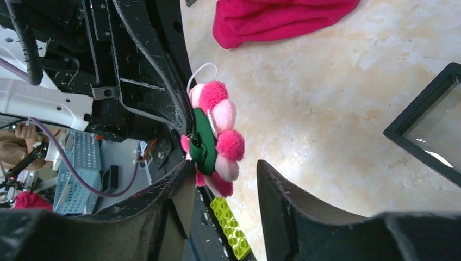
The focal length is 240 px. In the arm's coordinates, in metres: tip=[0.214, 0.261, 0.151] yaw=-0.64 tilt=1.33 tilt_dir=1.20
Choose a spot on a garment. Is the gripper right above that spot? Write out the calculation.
Garment: at (250, 20)
Spot straight below the gripper: (224, 164)
Error right in the image: about -0.062 m, after correcting for the viewing angle (in raw pixels, the point is right of the landing spot)
Error up in the image: about 0.238 m
Image right, in the arm's axes = (cos(yaw), sin(yaw)) = (cos(-0.64), sin(-0.64)) = (0.802, -0.597)
Image up, in the arm's axes = (-sin(yaw), cos(yaw)) = (0.597, 0.802)
Move = error right * image right + error up * image up = -0.062 * (0.802, -0.597) + 0.238 * (0.597, 0.802) = (0.092, 0.228) m
Goal = tip + move = (0.214, 0.261) + (0.092, 0.228) = (0.306, 0.489) m
Distance to move = sqrt(0.092^2 + 0.228^2) = 0.246 m
Lined up (within 0.02 m)? 0.246 >= 0.02, so no
